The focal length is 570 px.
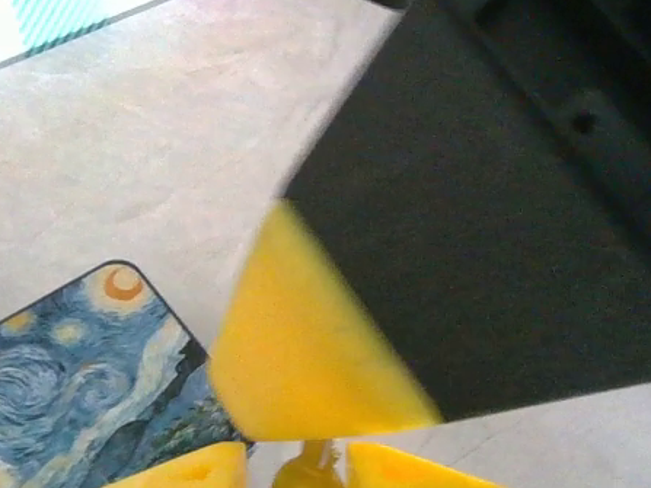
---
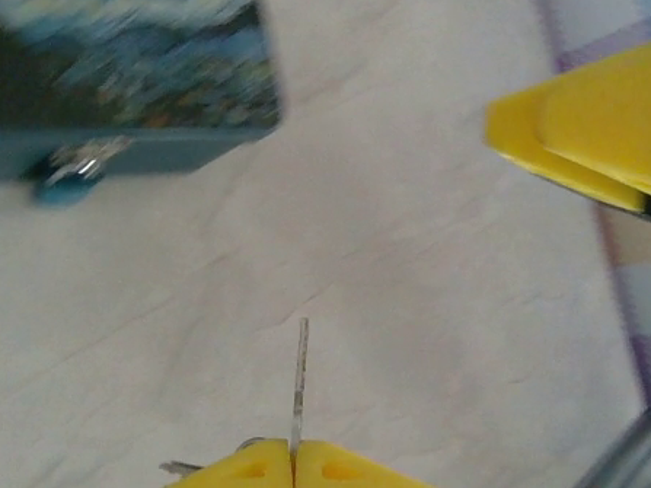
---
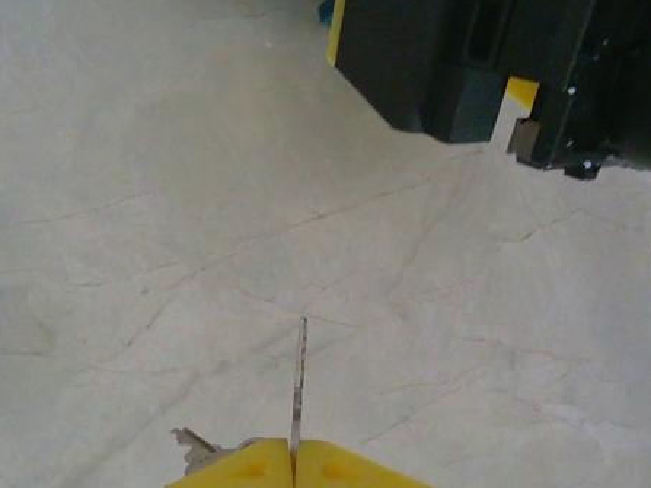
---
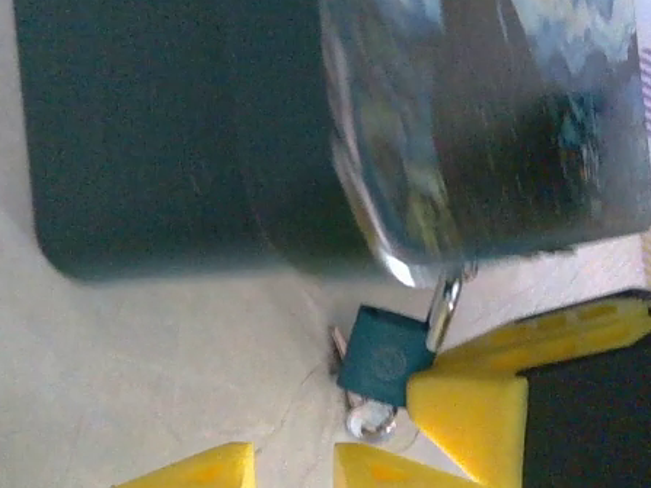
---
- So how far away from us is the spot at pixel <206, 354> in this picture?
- 13.3 cm
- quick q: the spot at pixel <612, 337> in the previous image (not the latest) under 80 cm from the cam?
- yes
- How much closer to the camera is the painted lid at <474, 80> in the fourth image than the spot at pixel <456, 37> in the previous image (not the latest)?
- 5.9 cm
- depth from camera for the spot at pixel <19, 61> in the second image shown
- 18.8 cm
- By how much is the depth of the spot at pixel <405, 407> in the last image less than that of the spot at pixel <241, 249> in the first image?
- 25.8 cm
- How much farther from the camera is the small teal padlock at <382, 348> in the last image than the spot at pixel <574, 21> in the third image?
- 4.0 cm
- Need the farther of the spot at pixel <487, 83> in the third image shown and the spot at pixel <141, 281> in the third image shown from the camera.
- the spot at pixel <141, 281> in the third image shown
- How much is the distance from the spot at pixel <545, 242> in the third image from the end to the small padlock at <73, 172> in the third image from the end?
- 45.4 cm
